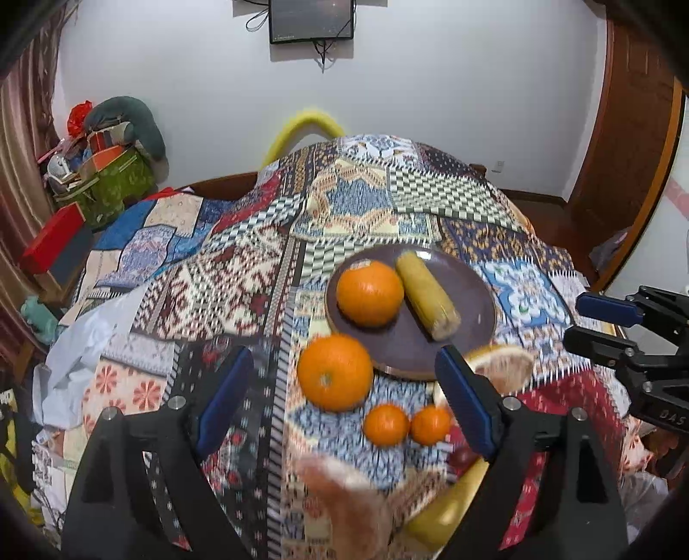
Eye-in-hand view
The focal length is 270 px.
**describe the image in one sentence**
Black gripper fingers with blue pads reach over a patchwork-covered surface holding a round plate, oranges, a corn cob and other food items in a white-walled room.

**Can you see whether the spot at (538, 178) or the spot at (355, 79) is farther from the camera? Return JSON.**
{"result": "spot at (538, 178)"}

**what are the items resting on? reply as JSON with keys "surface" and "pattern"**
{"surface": "cloth cover", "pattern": "multicolored patchwork"}

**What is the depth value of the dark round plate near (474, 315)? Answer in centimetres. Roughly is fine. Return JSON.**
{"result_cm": 27}

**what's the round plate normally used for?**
Serving or holding food

